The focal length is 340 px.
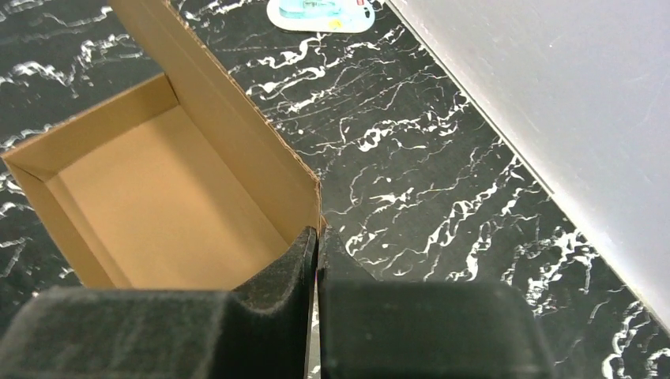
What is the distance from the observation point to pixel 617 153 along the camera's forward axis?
0.424m

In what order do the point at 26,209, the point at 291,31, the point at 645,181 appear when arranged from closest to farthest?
the point at 26,209 < the point at 645,181 < the point at 291,31

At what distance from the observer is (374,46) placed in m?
0.530

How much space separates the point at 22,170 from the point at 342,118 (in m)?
0.376

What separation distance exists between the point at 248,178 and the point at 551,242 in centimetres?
42.8

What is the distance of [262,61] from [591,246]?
54.6 cm

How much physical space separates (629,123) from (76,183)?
64.9 centimetres

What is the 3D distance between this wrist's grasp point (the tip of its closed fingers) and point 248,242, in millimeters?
275

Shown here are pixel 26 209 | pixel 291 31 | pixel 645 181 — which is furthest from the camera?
pixel 291 31

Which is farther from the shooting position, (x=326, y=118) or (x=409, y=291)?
(x=326, y=118)

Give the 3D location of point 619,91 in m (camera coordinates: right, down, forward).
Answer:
(0.325, -0.117, 0.388)

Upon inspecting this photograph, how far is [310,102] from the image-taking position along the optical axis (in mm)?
482

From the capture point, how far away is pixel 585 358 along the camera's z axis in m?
0.442

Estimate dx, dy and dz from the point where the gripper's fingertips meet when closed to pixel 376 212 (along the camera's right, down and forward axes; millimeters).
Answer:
(61, 8, 302)

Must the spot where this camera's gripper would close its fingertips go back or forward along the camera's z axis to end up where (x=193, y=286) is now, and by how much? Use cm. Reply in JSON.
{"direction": "forward", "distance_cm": 23.2}

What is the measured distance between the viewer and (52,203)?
37.5 cm

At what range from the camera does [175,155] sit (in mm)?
420

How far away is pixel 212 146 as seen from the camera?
421mm

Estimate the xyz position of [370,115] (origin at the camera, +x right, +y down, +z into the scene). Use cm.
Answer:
(4.9, -11.1, 49.2)

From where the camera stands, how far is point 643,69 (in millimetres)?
360

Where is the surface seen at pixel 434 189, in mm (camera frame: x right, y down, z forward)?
(137, -4, 476)

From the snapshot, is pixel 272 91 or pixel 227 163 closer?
pixel 227 163

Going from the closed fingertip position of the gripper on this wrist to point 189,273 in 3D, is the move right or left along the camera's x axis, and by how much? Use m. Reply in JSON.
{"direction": "left", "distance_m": 0.157}

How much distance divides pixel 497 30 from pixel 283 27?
0.996ft

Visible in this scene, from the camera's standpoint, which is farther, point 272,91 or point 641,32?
point 272,91

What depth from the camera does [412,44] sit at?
54.5 cm

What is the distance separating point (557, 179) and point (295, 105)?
0.399 meters
